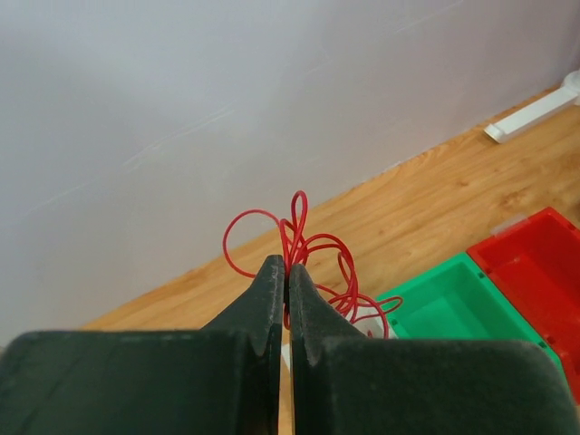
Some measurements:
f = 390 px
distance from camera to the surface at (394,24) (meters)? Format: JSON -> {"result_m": 0.456}
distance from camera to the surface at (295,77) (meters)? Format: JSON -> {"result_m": 0.452}
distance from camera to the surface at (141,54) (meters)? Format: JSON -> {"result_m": 0.367}
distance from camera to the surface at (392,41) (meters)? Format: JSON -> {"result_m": 0.472}
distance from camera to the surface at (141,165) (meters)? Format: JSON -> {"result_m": 0.450}
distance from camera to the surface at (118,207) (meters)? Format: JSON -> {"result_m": 0.476}
